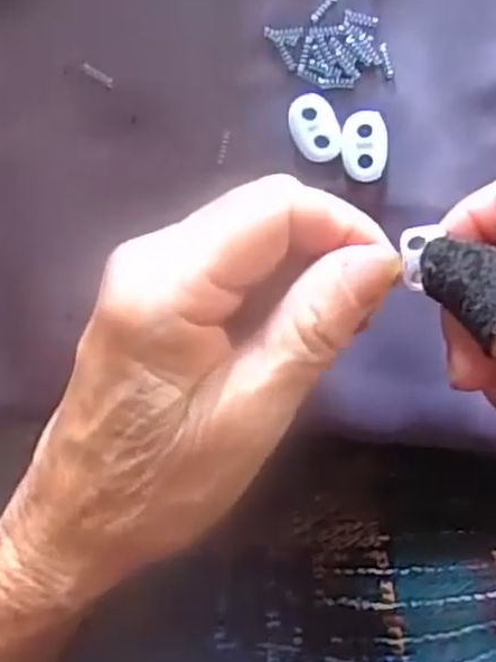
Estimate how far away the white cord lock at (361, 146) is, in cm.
24.5
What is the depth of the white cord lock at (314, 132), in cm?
24.5
